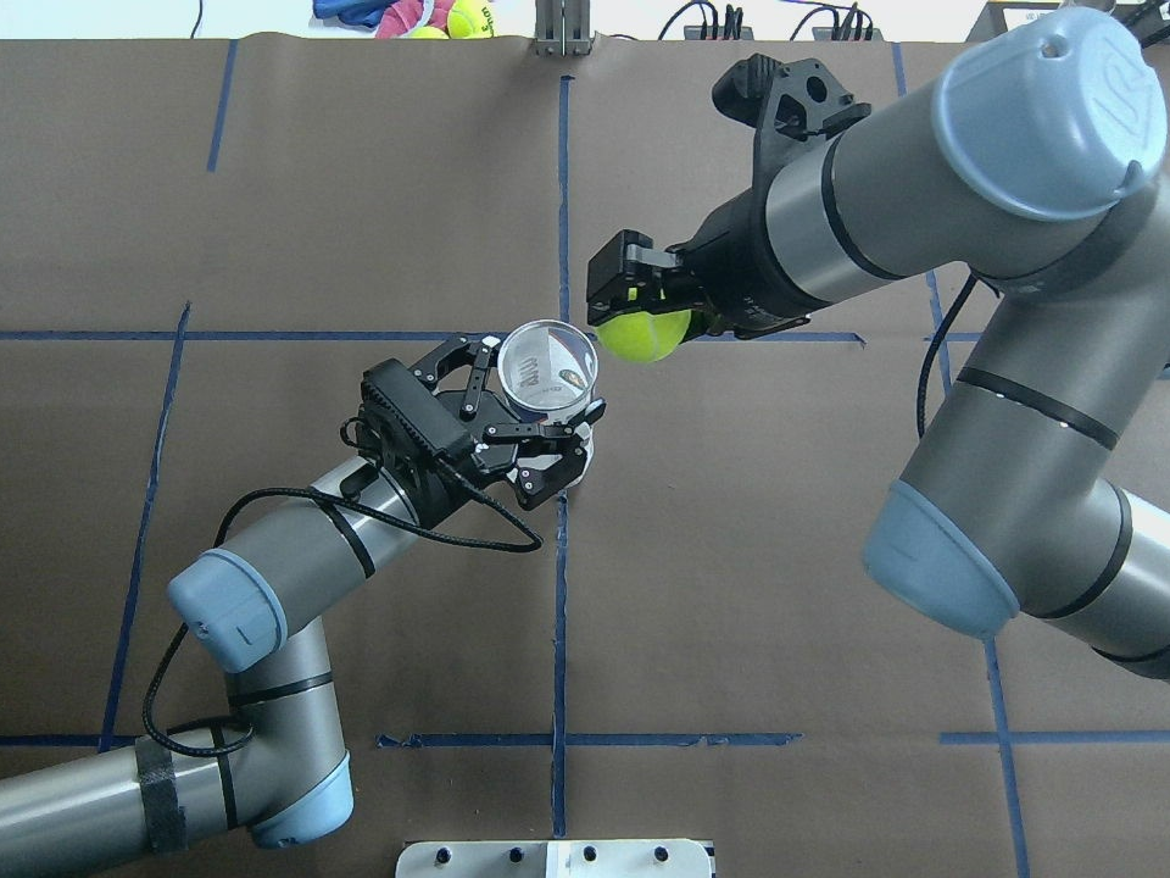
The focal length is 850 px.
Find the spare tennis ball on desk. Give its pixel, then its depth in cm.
(467, 18), 111.4 cm
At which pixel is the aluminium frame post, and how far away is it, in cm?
(562, 27), 99.2 cm
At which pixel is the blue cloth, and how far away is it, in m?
(369, 14), 1.171 m
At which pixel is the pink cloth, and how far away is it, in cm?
(400, 18), 116.3 cm
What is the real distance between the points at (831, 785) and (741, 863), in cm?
10.3
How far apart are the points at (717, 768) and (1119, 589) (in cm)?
44.2
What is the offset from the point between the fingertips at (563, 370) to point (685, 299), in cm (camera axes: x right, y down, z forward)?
7.6, -2.7, -18.1
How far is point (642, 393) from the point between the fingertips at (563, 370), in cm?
20.9
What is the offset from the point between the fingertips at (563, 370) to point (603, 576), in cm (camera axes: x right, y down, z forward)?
3.5, 18.5, 12.4
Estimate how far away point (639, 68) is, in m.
1.024
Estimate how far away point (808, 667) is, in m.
0.784
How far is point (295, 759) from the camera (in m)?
0.605
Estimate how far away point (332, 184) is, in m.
0.965
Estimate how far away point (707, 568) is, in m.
0.814
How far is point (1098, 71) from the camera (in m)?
0.300
